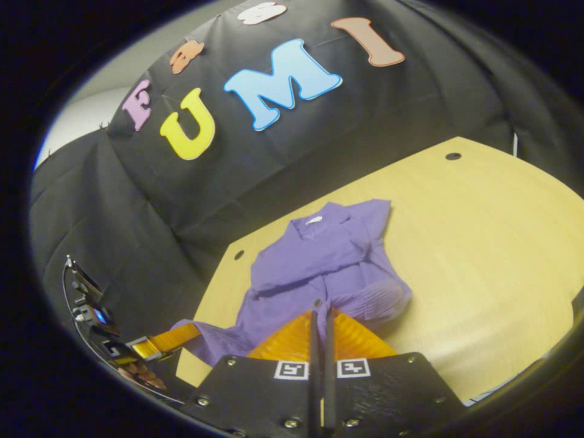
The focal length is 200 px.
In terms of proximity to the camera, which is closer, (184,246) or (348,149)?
(348,149)

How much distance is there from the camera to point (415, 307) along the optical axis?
0.213 m

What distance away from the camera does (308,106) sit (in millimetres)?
527

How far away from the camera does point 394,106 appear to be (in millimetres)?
471

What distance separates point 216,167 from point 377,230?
2.155 feet

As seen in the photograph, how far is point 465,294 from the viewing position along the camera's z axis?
169 mm

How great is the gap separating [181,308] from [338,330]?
1128 mm

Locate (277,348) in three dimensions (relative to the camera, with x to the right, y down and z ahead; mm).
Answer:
(-11, 77, 82)

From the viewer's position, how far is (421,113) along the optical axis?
0.460 meters

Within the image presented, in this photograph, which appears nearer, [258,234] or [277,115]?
[277,115]

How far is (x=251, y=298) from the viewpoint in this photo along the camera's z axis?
411 mm

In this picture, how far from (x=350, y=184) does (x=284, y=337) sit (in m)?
0.642

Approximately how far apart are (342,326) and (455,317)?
0.204 m

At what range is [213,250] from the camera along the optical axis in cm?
100.4

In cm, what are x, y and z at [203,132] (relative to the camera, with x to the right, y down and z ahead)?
(-36.7, -38.6, 65.1)

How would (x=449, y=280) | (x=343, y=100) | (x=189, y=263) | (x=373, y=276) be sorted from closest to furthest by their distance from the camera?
(x=449, y=280) < (x=373, y=276) < (x=343, y=100) < (x=189, y=263)

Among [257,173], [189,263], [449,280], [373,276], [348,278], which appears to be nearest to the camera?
[449,280]

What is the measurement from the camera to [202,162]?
723mm

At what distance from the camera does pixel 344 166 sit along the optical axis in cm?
63.4

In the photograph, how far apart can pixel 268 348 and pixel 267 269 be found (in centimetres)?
38.2

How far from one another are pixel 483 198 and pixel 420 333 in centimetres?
32.8

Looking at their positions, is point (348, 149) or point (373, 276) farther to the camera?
point (348, 149)

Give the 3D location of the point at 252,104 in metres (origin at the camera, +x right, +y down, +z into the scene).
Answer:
(-0.156, -0.448, 0.561)
